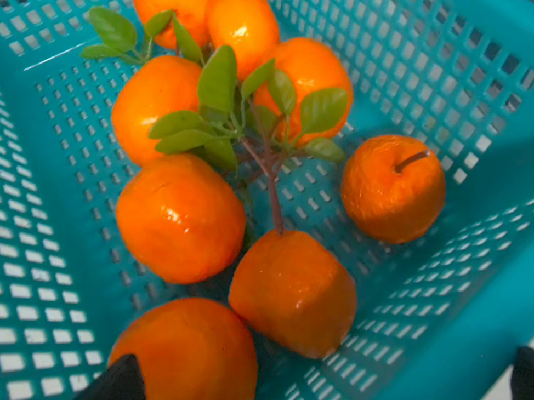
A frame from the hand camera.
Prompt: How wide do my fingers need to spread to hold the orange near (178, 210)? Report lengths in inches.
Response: 2.3

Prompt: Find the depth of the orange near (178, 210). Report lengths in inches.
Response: 6.5

